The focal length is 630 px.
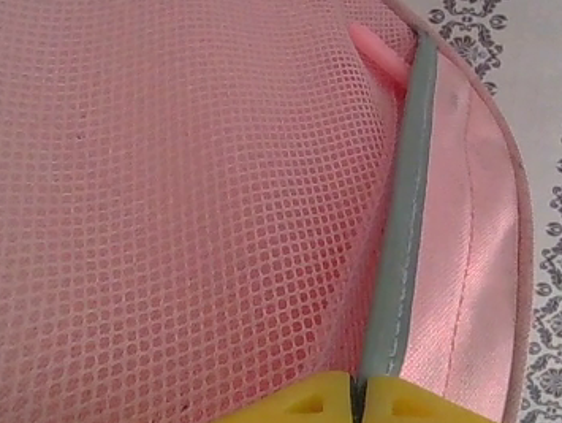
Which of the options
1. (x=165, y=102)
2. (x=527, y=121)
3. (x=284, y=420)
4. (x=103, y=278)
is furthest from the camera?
(x=527, y=121)

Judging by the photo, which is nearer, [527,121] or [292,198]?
[292,198]

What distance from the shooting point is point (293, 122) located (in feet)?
0.489

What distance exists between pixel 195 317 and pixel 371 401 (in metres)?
0.051

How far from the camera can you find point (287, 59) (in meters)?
0.158

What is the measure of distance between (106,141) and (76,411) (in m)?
0.053

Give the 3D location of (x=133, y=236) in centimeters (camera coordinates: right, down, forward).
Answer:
(-2.8, 0.5, 12.6)

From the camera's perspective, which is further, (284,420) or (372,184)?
(372,184)

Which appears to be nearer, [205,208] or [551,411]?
[205,208]

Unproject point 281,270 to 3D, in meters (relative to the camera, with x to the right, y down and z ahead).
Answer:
(0.000, 0.012, 0.130)

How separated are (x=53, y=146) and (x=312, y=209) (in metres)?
0.055

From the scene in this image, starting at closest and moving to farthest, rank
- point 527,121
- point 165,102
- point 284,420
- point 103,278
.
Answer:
point 284,420 → point 103,278 → point 165,102 → point 527,121

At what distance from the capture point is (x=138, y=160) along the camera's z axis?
133mm

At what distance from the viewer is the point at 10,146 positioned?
0.123 m

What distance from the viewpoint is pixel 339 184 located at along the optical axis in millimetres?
144

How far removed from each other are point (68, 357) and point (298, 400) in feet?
0.156

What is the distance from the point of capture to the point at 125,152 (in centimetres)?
13.3

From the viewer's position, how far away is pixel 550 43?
0.518m

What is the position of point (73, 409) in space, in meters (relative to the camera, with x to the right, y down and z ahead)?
(-0.034, 0.032, 0.108)

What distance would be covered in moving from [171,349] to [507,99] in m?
0.494

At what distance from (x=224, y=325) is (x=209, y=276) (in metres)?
0.010

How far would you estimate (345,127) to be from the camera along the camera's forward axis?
0.499 feet

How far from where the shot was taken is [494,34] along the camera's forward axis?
53.3cm
